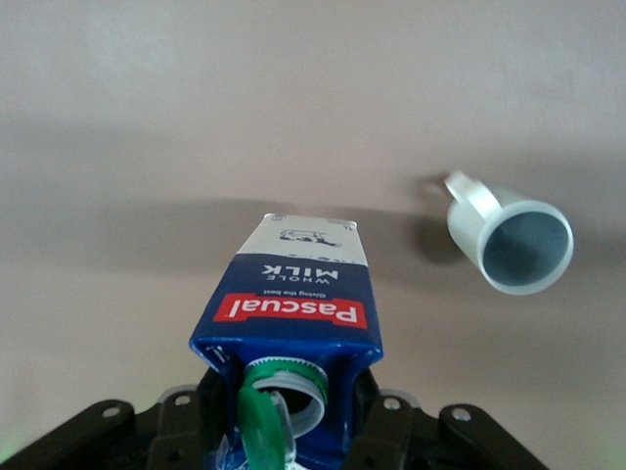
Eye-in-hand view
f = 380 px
pixel of the milk = [294, 294]
the cream-white cup camera range = 398 mm.
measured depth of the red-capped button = Not in frame.
the point at [108, 249] / the point at [503, 148] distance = 452 mm.
